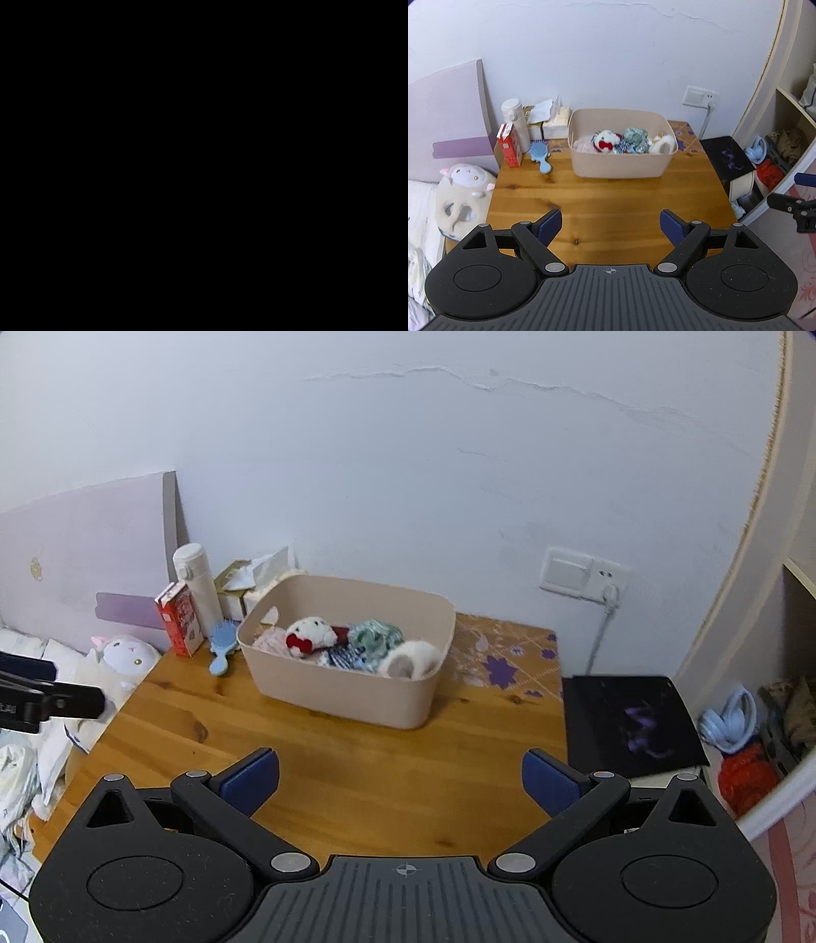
Q: Along the viewing direction, how far away is the blue hairbrush at [540, 156]?
A: 57.0 centimeters
Q: In this picture, how far from the camera is the sheep plush at [463, 194]?
A: 53.3 centimeters
Q: Depth to the wooden table at [607, 203], please.
A: 54.0 centimeters
